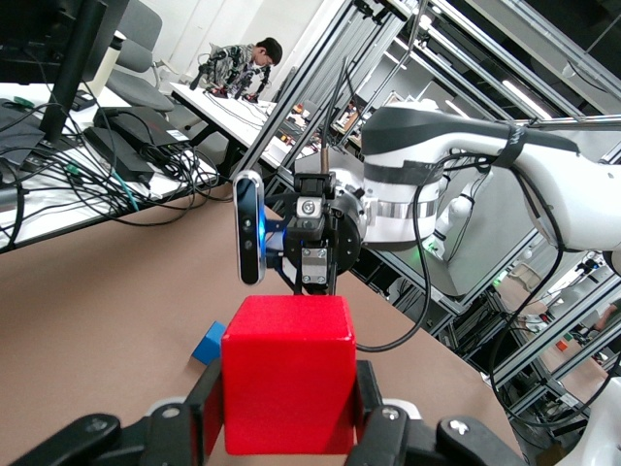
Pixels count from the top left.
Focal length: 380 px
What's the camera depth reading for the blue cube @ (209, 343)?
A. 131.3 cm
B. 28.8 cm
C. 61.5 cm
D. 13.5 cm
Answer:
C
the spot at pixel (132, 222) further from lens than the spot at pixel (378, 338)
A. No
B. Yes
Answer:
A
Which is the more faraway one, the spot at pixel (206, 450) or the spot at pixel (380, 120)?
A. the spot at pixel (380, 120)
B. the spot at pixel (206, 450)
Answer:
A
In the actual world, the spot at pixel (223, 183) is how far from the blue cube @ (209, 343)?
A. 27.7 cm
B. 46.6 cm
C. 78.6 cm
D. 132.5 cm
Answer:
C
Work out how far the spot at pixel (223, 183) is from the camera's viewpoint.
A. 569.9 cm
B. 272.2 cm
C. 130.0 cm
D. 1193.5 cm
Answer:
C
